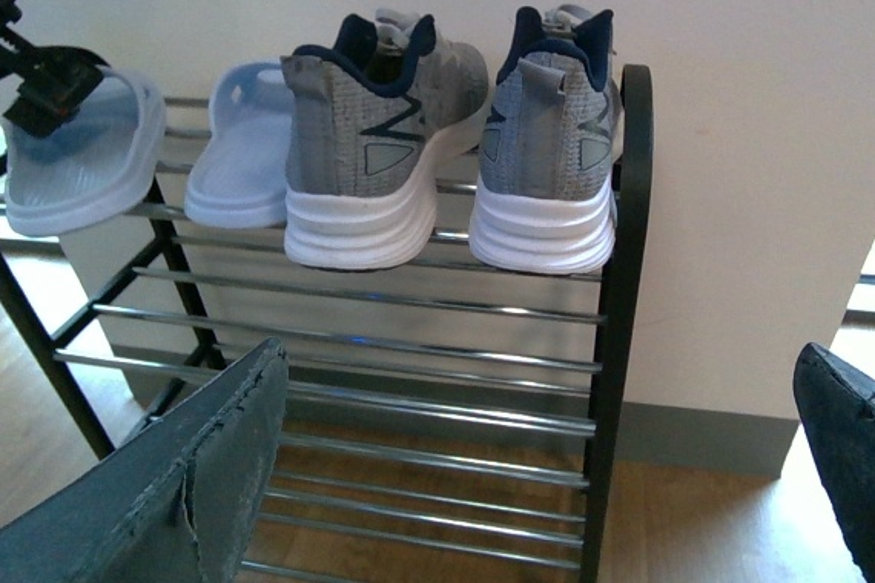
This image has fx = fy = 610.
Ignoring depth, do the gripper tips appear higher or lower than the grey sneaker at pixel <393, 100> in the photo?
Lower.
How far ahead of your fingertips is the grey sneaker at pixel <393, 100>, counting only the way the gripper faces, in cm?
~23.8cm.
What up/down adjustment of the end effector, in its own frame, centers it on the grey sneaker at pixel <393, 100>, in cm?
Down: 3.7cm.
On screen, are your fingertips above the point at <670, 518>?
Yes.
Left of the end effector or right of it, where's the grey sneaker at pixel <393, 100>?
Left.
